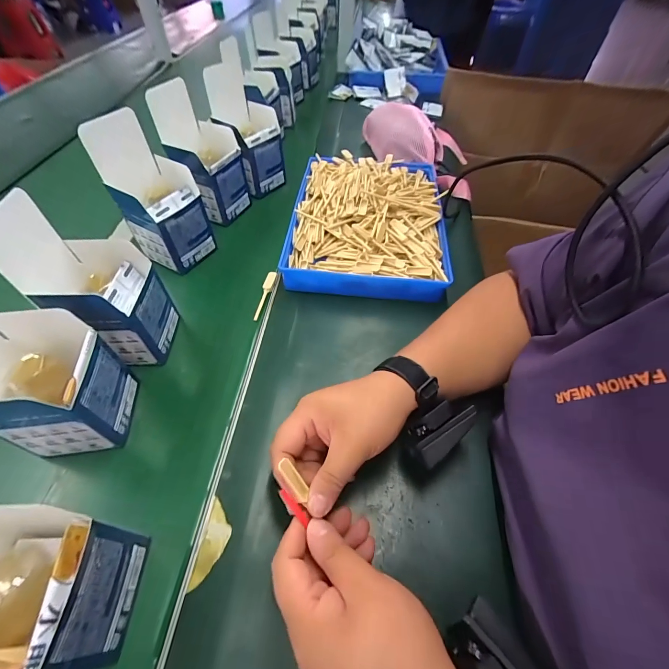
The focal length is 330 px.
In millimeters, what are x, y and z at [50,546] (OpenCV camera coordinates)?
(-214, 160, 252)

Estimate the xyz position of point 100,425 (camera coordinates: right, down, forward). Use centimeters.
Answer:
(-21.8, 8.5, 31.2)

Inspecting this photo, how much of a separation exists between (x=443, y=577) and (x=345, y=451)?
0.134 metres

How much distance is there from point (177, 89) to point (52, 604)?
0.596 metres

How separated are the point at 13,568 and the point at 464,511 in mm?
336

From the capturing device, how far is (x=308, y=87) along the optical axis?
0.990m

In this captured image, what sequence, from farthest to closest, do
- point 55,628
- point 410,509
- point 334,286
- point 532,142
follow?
point 532,142, point 334,286, point 410,509, point 55,628

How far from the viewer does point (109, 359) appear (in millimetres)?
333

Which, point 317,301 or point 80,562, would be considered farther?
point 317,301

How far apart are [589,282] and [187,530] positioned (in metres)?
0.499

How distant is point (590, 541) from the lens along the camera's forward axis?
20.5 centimetres

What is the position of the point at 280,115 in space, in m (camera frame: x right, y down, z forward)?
(-0.126, -0.509, 0.778)

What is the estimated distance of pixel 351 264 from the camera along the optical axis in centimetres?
48.0

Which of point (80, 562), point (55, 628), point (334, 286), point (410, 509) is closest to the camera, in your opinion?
point (55, 628)

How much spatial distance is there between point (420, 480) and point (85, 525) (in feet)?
0.885

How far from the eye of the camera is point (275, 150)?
1.978 ft

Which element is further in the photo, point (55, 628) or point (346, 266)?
point (346, 266)

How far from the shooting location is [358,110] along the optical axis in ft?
2.948

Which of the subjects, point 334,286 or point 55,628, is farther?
point 334,286

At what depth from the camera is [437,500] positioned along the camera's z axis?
0.314 meters

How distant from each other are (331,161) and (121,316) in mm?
461

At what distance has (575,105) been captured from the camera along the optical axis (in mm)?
835

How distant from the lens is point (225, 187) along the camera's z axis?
53.8 cm
